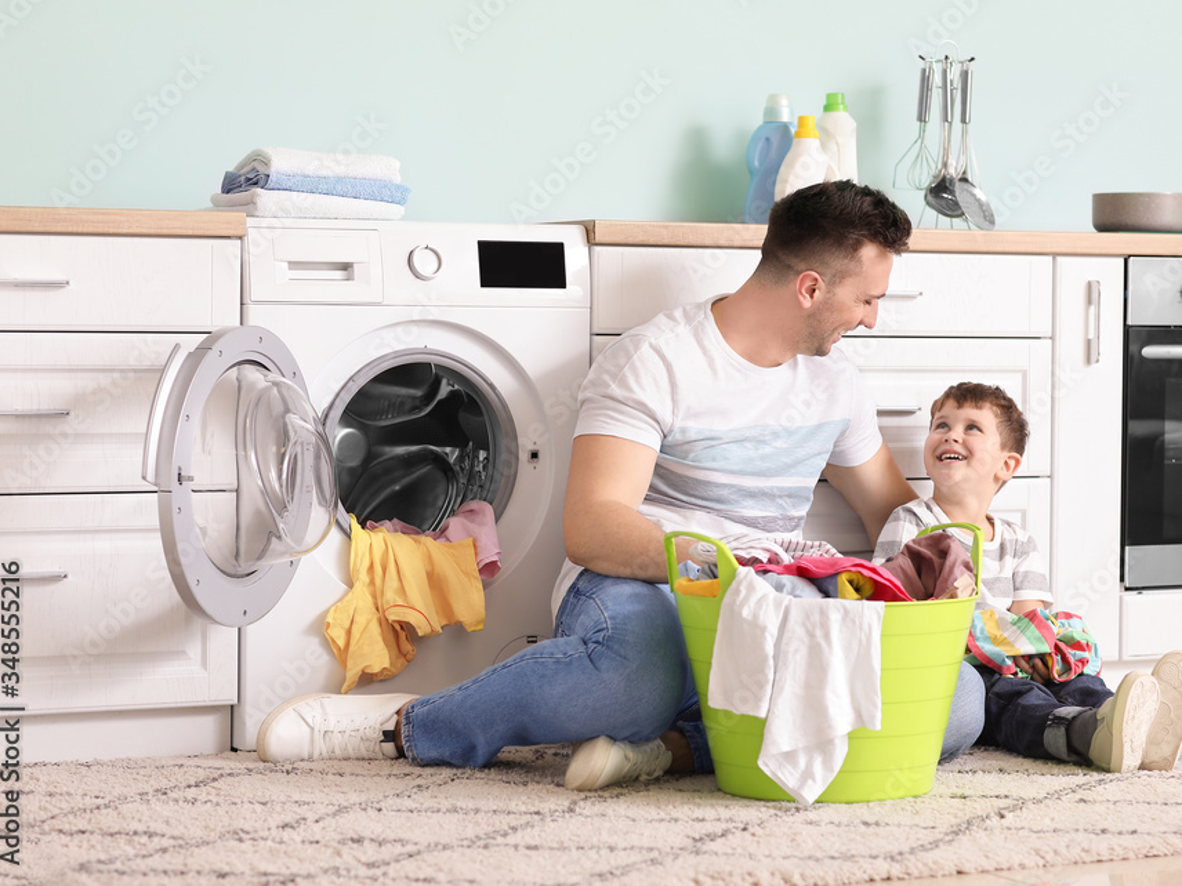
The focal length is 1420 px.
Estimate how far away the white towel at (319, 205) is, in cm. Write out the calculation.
Opposite edges: (210, 200), (404, 212)
Actual size ≈ 31.4 cm
Size in the image = √((404 − 210)² + (212 − 200)²) = 194 px
Depth = focal length × actual size ÷ size in the image = 1420 × 31.4 ÷ 194 = 229.8 cm
